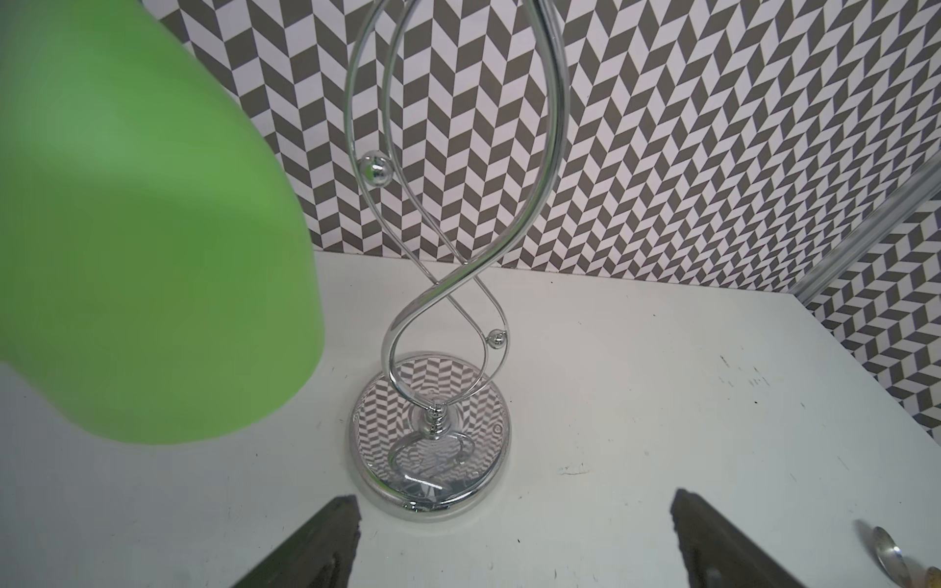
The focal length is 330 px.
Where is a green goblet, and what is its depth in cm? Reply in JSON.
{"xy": [152, 228], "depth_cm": 7.3}
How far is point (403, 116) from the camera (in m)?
0.36
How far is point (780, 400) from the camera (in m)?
0.47
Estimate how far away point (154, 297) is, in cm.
8.1
